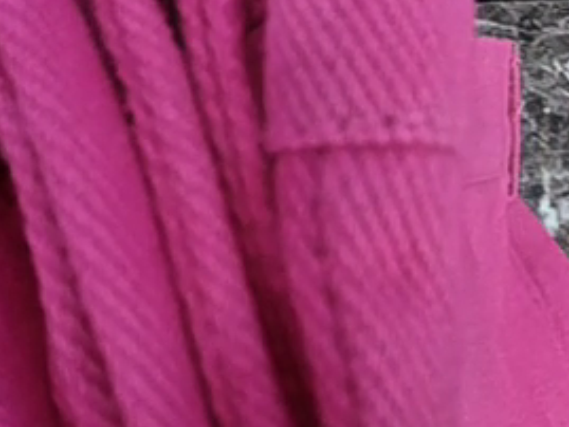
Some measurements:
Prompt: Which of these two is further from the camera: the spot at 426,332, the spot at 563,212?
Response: the spot at 563,212

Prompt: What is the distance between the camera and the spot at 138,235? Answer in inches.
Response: It's about 2.1 inches away.

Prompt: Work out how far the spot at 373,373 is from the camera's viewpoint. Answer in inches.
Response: I'd estimate 2.0 inches.

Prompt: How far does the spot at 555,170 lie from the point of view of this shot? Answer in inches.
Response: Its depth is about 11.0 inches.

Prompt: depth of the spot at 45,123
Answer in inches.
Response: 2.0 inches from the camera.

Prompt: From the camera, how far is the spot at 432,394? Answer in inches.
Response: About 2.0 inches from the camera.

